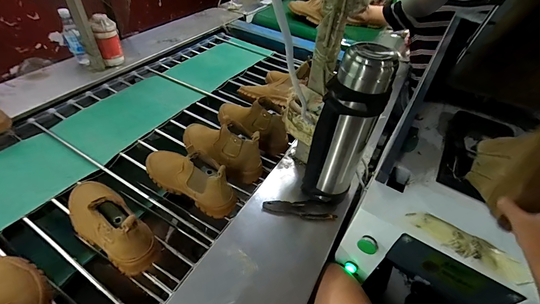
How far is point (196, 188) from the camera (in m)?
0.662
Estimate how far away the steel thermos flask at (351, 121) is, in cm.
59.9
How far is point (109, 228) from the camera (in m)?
0.539
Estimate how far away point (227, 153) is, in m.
0.765
